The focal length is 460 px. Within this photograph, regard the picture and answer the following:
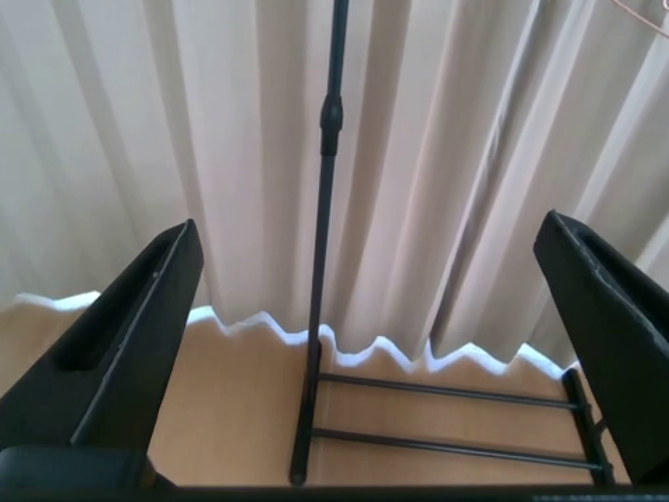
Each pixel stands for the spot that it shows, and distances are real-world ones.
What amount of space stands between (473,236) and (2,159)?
1096 mm

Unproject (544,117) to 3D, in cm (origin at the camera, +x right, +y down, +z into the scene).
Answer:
(39.3, -25.1, 85.3)

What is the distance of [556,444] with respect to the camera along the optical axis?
1.17 m

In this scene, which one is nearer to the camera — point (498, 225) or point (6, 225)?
point (498, 225)

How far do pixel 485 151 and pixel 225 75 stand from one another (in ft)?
1.70

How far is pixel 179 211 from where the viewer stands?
1.11 meters

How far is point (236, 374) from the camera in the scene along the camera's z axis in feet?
4.13

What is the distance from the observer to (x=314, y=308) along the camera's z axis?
37.35 inches

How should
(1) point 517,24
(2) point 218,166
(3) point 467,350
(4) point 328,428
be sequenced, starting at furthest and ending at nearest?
(3) point 467,350 → (4) point 328,428 → (2) point 218,166 → (1) point 517,24

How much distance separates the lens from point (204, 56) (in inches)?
33.06

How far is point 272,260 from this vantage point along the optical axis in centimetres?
119.0

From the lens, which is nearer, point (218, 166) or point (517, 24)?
point (517, 24)

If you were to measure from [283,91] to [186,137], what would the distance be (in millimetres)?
235

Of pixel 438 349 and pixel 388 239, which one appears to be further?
pixel 438 349

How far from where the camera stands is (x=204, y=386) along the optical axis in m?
1.22

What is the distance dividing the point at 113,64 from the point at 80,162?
0.916ft

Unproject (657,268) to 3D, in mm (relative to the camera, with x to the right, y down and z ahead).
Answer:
(792, 43, 1111)

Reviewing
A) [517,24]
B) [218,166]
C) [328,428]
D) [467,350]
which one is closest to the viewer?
[517,24]

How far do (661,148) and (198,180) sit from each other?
37.21 inches

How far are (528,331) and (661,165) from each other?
0.52 meters

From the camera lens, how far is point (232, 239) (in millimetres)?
1132

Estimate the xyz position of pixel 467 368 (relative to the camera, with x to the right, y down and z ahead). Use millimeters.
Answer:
(385, 341, 1326)

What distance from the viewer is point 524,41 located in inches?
29.89
